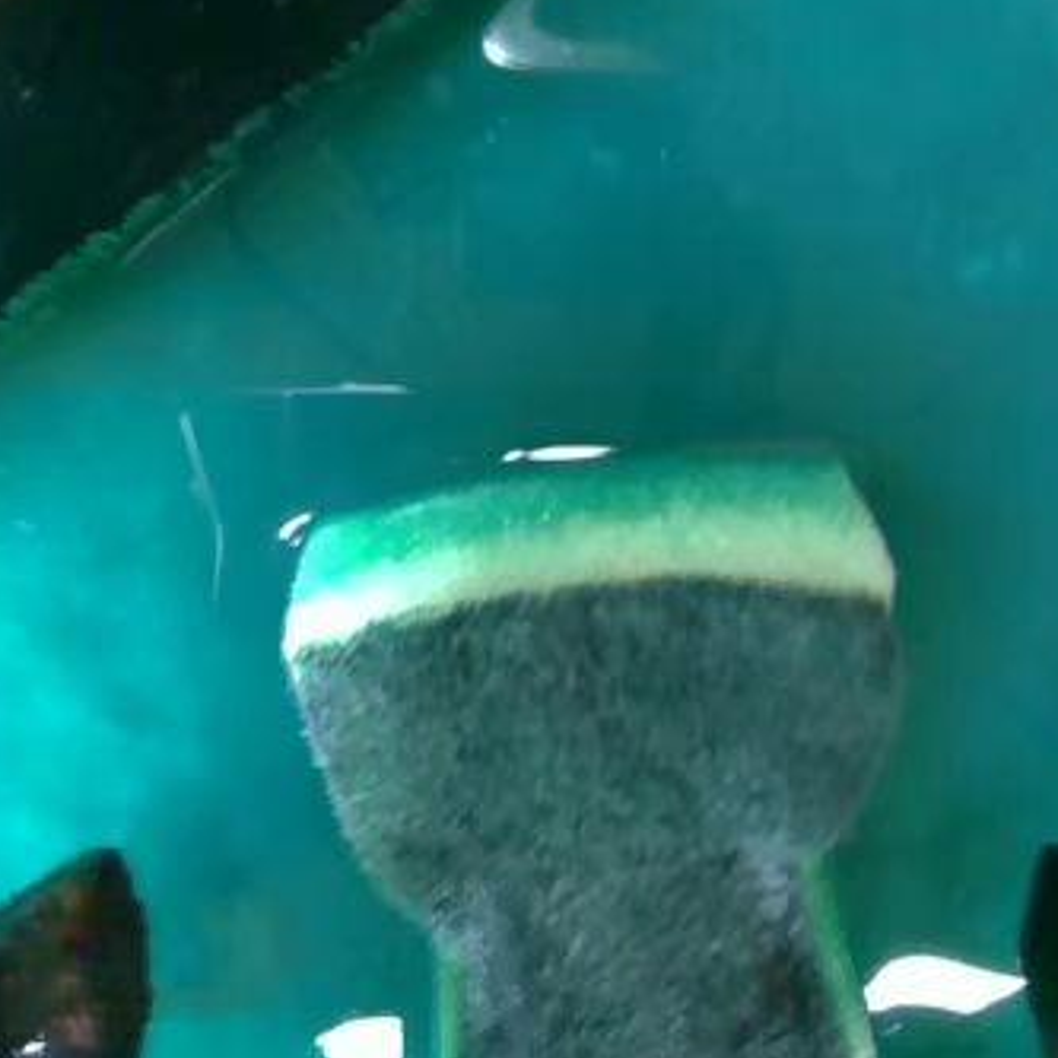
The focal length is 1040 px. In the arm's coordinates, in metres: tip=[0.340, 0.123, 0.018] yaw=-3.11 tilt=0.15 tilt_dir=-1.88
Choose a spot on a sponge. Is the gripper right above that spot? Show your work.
Sponge: at (595, 662)
Spot straight below the gripper: (575, 904)
Error right in the image ≈ 0.001 m
Error up in the image ≈ 0.026 m
Image right, in the arm's axes = (cos(yaw), sin(yaw)) = (cos(-3.11), sin(-3.11)) = (-1.000, -0.032)
Image up, in the arm's axes = (-sin(yaw), cos(yaw)) = (0.032, -1.000)
Move = error right * image right + error up * image up = 0.001 * (-1.000, -0.032) + 0.026 * (0.032, -1.000) = (0.000, -0.026) m
Goal = tip + move = (0.340, 0.123) + (0.000, -0.026) = (0.340, 0.097) m
Length of the move = sqrt(0.000^2 + (-0.026)^2) = 0.026 m
Lined up (within 0.02 m)? 0.026 >= 0.02, so no
